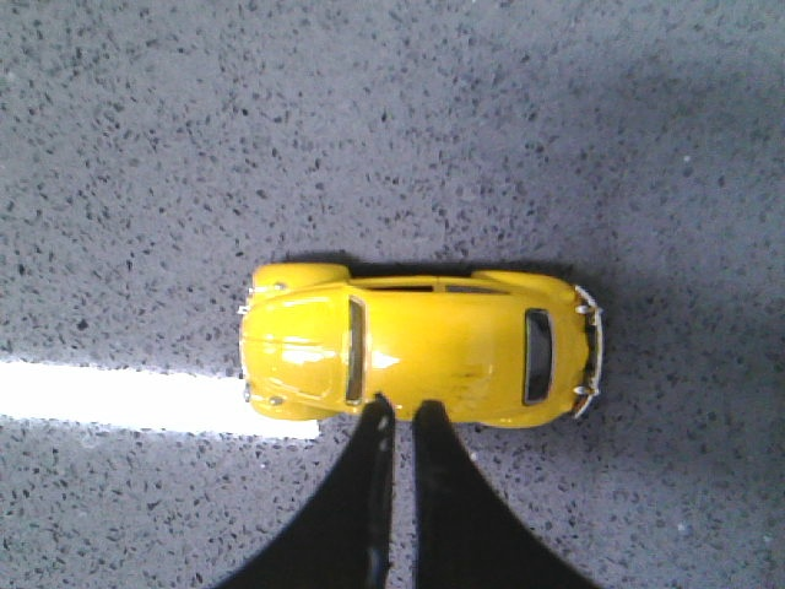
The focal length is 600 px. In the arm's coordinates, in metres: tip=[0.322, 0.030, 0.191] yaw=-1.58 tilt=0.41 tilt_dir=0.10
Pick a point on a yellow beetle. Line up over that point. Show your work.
Yellow beetle: pixel (417, 355)
Going straight down, the gripper lands at: (410, 389)
Offset right in the picture ≈ 0.003 m
Offset up in the picture ≈ 0.014 m
Picture right, in the arm's axes = (cos(yaw), sin(yaw)) = (cos(-1.58), sin(-1.58)) = (-0.009, -1.000)
Picture up, in the arm's axes = (-sin(yaw), cos(yaw)) = (1.000, -0.009)
Move = offset right × picture right + offset up × picture up = 0.003 × (-0.009, -1.000) + 0.014 × (1.000, -0.009) = (0.014, -0.003) m
Goal = tip + move = (0.322, 0.030) + (0.014, -0.003) = (0.336, 0.027) m
Length of the move = √(0.014² + (-0.003)²) = 0.014 m
Lined up before the move (within 0.02 m)? 0.014 < 0.02, so yes
